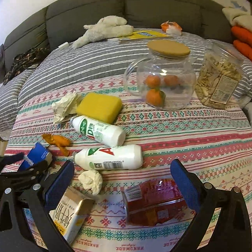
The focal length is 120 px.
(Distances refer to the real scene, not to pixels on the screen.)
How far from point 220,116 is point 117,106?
0.249m

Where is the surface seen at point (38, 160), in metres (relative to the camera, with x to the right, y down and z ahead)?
(-0.173, 0.068, 0.182)

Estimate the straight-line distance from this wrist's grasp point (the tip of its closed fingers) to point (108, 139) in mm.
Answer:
68

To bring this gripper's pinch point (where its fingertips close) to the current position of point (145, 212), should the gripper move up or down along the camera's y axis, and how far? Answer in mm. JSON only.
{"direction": "down", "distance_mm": 68}

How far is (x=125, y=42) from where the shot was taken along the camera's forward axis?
34.6 cm

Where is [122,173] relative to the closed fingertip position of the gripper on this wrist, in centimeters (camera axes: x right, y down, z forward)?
(-0.2, 3.9, 5.6)

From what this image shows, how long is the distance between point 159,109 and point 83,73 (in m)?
0.255

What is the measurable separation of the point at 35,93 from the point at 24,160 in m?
0.290

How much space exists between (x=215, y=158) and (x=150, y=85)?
195mm

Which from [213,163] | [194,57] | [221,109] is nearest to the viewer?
[213,163]

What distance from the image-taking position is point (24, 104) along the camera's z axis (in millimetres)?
339

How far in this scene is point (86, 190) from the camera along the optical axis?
17.5cm

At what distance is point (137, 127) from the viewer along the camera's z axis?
9.13 inches

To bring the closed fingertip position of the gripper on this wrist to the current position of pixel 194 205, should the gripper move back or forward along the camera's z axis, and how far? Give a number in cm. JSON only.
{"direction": "back", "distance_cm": 7.0}

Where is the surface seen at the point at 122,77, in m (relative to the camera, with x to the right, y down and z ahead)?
(-0.009, -0.136, 0.319)

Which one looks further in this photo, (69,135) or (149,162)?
(69,135)

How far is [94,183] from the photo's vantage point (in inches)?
6.45

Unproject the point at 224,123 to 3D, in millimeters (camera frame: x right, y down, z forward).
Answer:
(236, -7, 213)

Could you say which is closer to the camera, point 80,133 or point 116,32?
point 80,133

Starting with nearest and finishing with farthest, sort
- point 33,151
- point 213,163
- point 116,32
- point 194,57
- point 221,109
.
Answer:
point 213,163, point 33,151, point 221,109, point 194,57, point 116,32

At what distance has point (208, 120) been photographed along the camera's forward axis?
0.223m

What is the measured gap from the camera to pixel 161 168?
182 millimetres

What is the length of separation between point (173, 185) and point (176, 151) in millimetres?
78

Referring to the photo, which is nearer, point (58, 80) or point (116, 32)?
point (58, 80)

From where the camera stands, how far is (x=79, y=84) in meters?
0.324

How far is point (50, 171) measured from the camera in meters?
0.194

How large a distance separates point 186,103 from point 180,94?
3.7 cm
